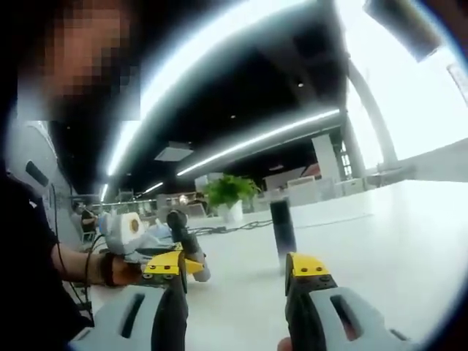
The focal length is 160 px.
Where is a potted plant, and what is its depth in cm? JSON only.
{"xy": [227, 191], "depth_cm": 93.2}
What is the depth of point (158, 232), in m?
0.684
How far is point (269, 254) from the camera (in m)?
0.322
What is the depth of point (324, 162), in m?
4.444
